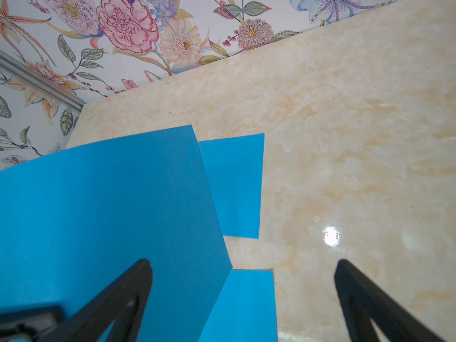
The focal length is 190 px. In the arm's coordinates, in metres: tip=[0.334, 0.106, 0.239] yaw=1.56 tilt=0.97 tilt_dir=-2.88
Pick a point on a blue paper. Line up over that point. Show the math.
Blue paper: pixel (233, 156)
Spot straight below the gripper: (300, 269)
Offset right in the picture ≈ -0.116 m
Offset up in the picture ≈ 0.199 m
Picture right, in the arm's axes = (cos(yaw), sin(yaw)) = (cos(1.56), sin(1.56)) = (0.011, 1.000)
Picture up, in the arm's axes = (-sin(yaw), cos(yaw)) = (-1.000, 0.011)
Move = offset right × picture right + offset up × picture up = -0.116 × (0.011, 1.000) + 0.199 × (-1.000, 0.011) = (-0.200, -0.114) m
New position = tip + move = (0.334, 0.106) + (-0.200, -0.114) = (0.134, -0.008) m
Length of the move = √((-0.200)² + (-0.114)²) = 0.230 m
Lined up to begin with (within 0.02 m)? 0.230 ≥ 0.02, so no
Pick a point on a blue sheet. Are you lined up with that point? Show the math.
Blue sheet: pixel (242, 318)
Spot straight below the gripper: (300, 269)
Offset right in the picture ≈ -0.092 m
Offset up in the picture ≈ -0.064 m
Picture right, in the arm's axes = (cos(yaw), sin(yaw)) = (cos(1.56), sin(1.56)) = (0.011, 1.000)
Picture up, in the arm's axes = (-sin(yaw), cos(yaw)) = (-1.000, 0.011)
Move = offset right × picture right + offset up × picture up = -0.092 × (0.011, 1.000) + (-0.064) × (-1.000, 0.011) = (0.063, -0.093) m
New position = tip + move = (0.334, 0.106) + (0.063, -0.093) = (0.397, 0.013) m
Length of the move = √(0.063² + (-0.093)²) = 0.112 m
Lined up (within 0.02 m)? 0.112 ≥ 0.02, so no
